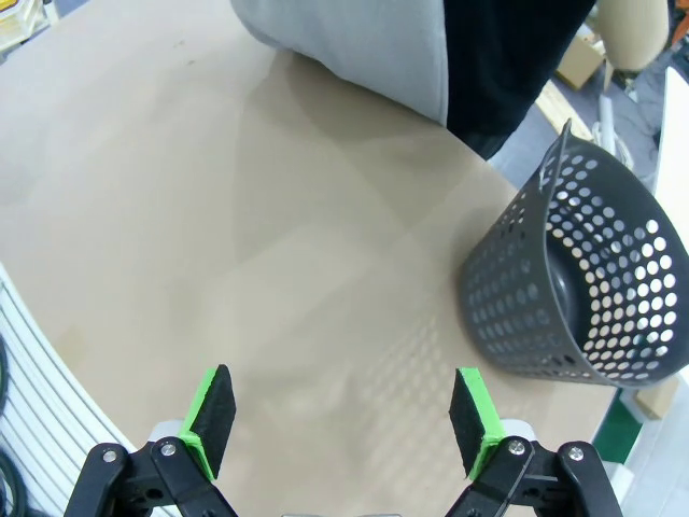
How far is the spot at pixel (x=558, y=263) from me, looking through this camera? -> 479 mm
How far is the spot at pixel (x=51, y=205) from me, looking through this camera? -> 406 mm
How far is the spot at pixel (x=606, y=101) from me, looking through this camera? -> 2022 mm
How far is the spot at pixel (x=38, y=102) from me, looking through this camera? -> 447 mm
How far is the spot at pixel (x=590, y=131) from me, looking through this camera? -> 1932 mm
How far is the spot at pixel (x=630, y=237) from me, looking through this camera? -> 375 mm
